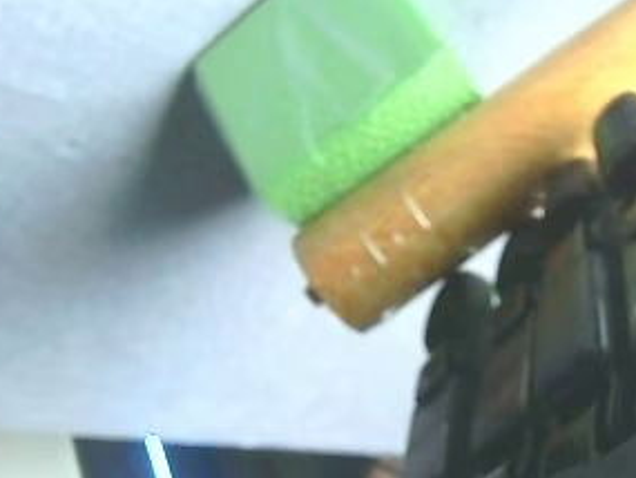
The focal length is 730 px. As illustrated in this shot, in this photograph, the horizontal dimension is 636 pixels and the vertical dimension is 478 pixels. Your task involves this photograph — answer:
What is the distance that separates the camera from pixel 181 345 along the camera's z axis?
12.20 inches

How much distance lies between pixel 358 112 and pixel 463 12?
8.6cm

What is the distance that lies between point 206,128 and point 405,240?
9.4 cm

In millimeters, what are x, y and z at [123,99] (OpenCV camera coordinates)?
(-52, -37, 232)

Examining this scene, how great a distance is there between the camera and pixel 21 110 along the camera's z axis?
22.4cm

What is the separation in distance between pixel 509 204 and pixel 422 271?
0.085 feet

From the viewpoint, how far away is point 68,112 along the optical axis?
0.751ft

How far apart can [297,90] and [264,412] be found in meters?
0.207

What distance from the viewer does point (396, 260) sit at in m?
0.177

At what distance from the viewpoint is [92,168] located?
9.57 inches

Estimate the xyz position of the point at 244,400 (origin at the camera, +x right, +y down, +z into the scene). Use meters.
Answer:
(-0.035, 0.075, 0.352)

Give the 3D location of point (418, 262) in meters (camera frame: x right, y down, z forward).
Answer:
(0.023, 0.005, 0.176)

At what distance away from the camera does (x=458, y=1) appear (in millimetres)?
246

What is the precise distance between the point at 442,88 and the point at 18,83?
110mm

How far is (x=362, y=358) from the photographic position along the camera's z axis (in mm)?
365

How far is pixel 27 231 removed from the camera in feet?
0.822

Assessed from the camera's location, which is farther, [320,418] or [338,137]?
[320,418]

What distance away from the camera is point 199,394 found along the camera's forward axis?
33.6 cm

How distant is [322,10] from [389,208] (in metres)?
0.059
